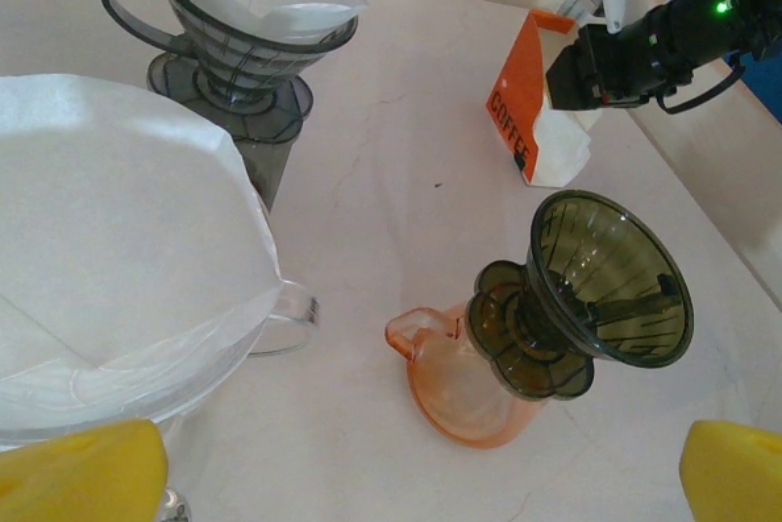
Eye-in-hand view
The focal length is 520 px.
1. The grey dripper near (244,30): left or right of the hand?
left
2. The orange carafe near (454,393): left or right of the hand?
right
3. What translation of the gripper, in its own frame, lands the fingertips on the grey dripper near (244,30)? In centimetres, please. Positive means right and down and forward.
(-8.2, -6.2, 18.9)
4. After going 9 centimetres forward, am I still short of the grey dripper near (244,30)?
yep
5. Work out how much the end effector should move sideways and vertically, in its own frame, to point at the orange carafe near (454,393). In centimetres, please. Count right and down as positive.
(2.3, 16.1)
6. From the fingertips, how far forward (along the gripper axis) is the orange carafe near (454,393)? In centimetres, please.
20.1
